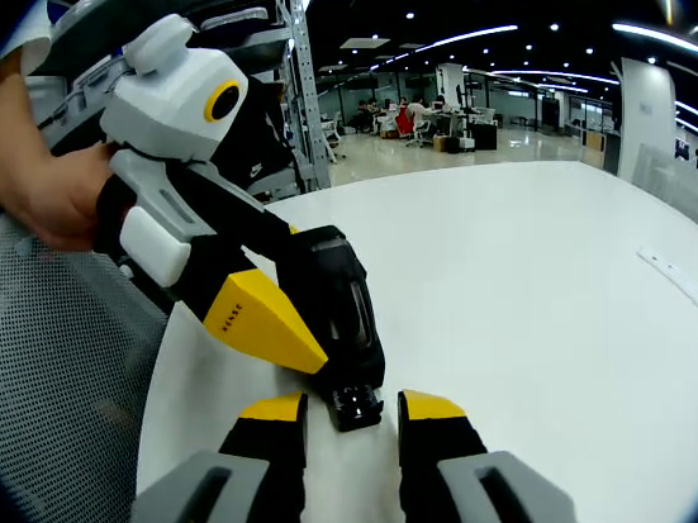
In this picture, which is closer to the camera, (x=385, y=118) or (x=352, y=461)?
(x=352, y=461)

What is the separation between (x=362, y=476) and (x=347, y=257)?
0.12m

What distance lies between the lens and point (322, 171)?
933mm

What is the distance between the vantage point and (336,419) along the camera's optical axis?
0.448 ft

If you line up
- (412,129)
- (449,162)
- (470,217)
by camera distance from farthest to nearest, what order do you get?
(412,129) > (449,162) > (470,217)

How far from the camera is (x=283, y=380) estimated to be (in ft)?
0.55

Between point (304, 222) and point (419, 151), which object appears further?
point (419, 151)

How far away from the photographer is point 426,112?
4090mm

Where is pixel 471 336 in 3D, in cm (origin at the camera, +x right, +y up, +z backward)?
(8.9, -5.4, -17.5)

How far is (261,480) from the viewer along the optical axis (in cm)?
4.7

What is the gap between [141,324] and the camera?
205 millimetres

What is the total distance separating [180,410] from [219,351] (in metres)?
0.06

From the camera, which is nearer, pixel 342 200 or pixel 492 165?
pixel 342 200

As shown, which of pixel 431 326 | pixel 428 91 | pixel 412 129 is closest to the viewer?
pixel 431 326

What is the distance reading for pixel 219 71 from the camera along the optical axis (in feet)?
0.32

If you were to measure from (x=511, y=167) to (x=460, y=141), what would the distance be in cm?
387.5

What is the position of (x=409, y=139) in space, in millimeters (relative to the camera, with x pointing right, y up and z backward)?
(1160, 2353, -4710)

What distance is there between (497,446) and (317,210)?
1.286 ft

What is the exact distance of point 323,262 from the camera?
13.3 centimetres

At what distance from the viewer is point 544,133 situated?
15.469ft

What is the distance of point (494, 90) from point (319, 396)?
7.08 meters

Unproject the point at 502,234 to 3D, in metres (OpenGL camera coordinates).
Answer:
(0.186, 0.033, -0.287)

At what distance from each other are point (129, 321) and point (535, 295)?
37.8 centimetres
